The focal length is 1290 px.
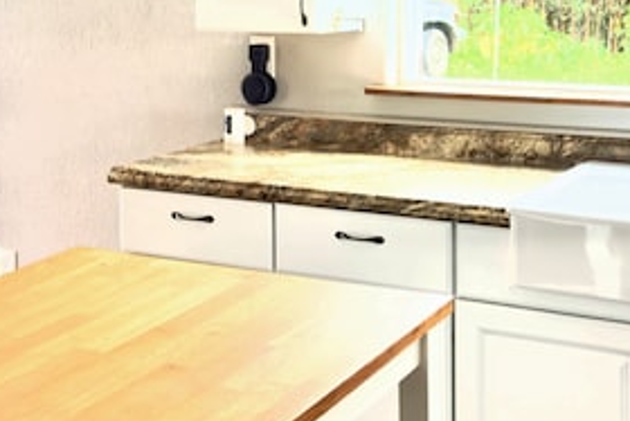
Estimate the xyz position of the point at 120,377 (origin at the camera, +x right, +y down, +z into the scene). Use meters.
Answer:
(-0.26, 0.23, 1.76)

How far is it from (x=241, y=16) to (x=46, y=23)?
3.04ft

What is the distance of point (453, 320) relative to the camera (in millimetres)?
2900

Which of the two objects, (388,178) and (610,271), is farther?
(388,178)

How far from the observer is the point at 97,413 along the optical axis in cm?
162

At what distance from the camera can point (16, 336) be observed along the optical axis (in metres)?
1.95

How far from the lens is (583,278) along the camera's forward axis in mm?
2626

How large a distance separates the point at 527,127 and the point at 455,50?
1.07 feet

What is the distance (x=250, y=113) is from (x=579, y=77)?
951mm

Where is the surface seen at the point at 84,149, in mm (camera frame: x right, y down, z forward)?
(-723, -191, 4060)

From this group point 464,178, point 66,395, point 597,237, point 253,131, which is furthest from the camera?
point 253,131

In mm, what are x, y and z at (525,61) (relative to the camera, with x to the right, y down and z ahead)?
(567, -400, 3474)

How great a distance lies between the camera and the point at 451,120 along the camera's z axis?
3504mm

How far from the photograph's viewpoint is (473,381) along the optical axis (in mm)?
2871

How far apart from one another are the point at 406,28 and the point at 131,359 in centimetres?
196

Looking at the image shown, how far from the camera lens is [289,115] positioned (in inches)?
146

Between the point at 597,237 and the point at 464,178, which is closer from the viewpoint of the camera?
the point at 597,237

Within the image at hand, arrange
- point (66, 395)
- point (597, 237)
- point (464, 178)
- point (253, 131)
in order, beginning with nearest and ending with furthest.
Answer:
point (66, 395)
point (597, 237)
point (464, 178)
point (253, 131)

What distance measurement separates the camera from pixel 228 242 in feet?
10.4

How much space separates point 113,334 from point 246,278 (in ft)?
1.32

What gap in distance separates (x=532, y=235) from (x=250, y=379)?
1.08 metres

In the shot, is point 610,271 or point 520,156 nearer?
point 610,271

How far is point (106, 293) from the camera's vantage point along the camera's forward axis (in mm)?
2194
